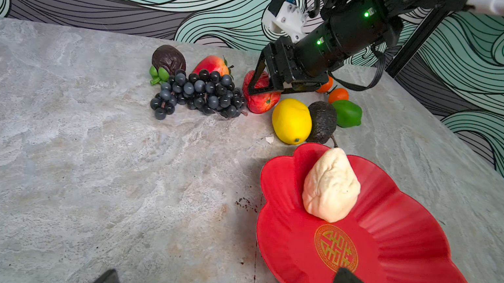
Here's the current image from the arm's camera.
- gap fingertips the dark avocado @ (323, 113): 36cm
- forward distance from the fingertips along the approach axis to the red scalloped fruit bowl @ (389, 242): 15cm
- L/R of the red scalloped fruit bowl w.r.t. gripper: right
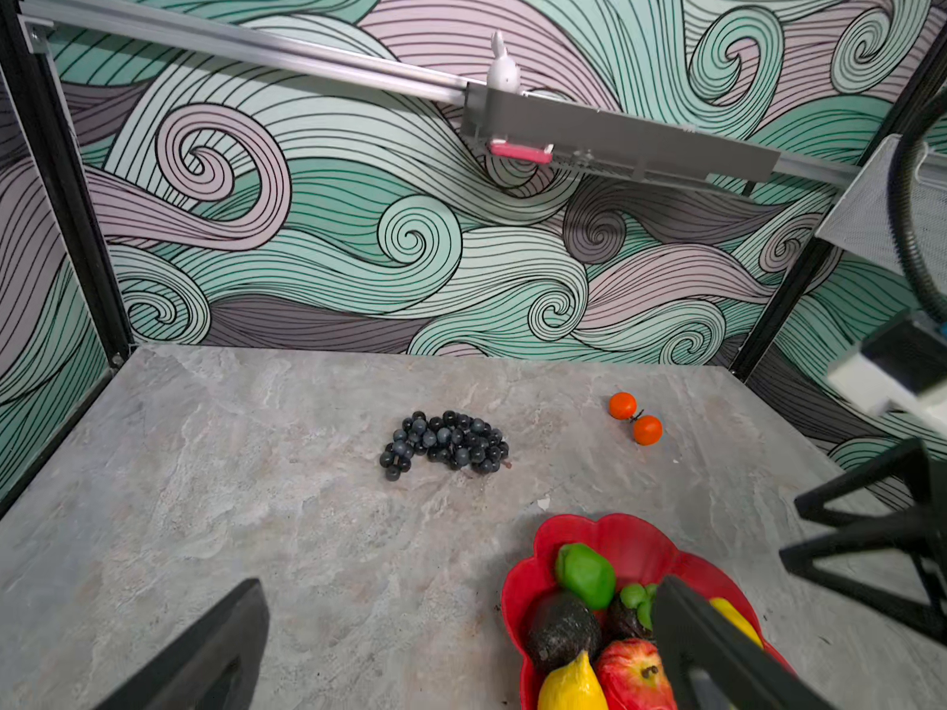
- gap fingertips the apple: 30cm
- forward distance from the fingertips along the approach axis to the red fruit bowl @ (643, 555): 23cm
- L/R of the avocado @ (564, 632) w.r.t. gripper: right
